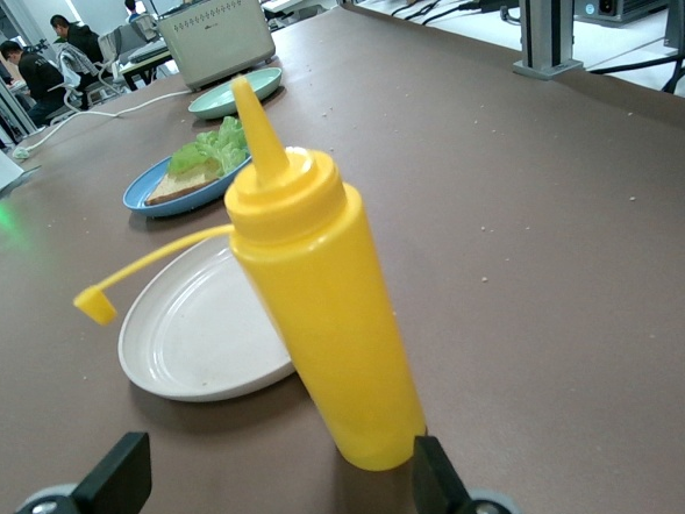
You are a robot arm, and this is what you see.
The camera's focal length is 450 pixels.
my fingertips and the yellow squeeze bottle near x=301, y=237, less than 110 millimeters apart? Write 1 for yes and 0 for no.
1
